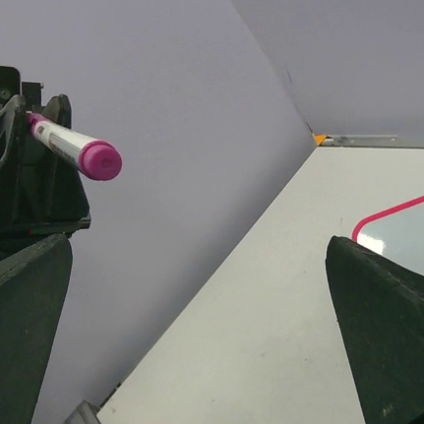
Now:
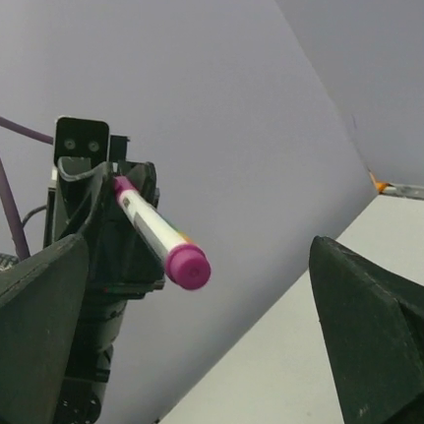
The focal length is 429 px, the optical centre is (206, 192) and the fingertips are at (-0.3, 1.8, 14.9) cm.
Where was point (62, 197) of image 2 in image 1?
out of view
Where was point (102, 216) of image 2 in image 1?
[19, 153]
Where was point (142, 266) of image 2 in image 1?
[66, 202]
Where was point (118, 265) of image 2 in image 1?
[41, 205]
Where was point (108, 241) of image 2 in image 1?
[28, 183]
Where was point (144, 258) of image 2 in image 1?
[67, 194]
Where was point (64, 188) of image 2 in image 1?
out of view
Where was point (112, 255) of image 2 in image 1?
[33, 196]
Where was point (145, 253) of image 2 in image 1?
[68, 190]
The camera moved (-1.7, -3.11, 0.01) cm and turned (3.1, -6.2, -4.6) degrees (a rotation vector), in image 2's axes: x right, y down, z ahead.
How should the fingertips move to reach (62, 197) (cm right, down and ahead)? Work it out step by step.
Same point in image 1: out of view, so can't triangulate
Estimated depth ≈ 27.4 cm
Right of the camera = (x − centre x) × depth ÷ focal length = (62 − 206) × 27.4 ÷ 429 = -9.2 cm
Down from the camera = (y − centre y) × depth ÷ focal length = (197 − 192) × 27.4 ÷ 429 = 0.3 cm
From the fingertips = (right, down, depth) − fingertips = (-9.2, 0.3, 27.4) − (-0.3, 1.8, 14.9) = (-8.9, -1.5, 12.5) cm
Would closing now pinch that exact spot? no
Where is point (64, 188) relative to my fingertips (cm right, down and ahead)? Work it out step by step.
Same point in image 1: out of view, so can't triangulate
Estimated depth ≈ 26.9 cm
Right of the camera = (x − centre x) × depth ÷ focal length = (64 − 206) × 26.9 ÷ 429 = -8.9 cm
Down from the camera = (y − centre y) × depth ÷ focal length = (188 − 192) × 26.9 ÷ 429 = -0.3 cm
From the fingertips = (right, down, depth) − fingertips = (-8.9, -0.3, 26.9) − (-0.3, 1.8, 14.9) = (-8.6, -2.1, 12.0) cm
Would closing now pinch that exact spot? no
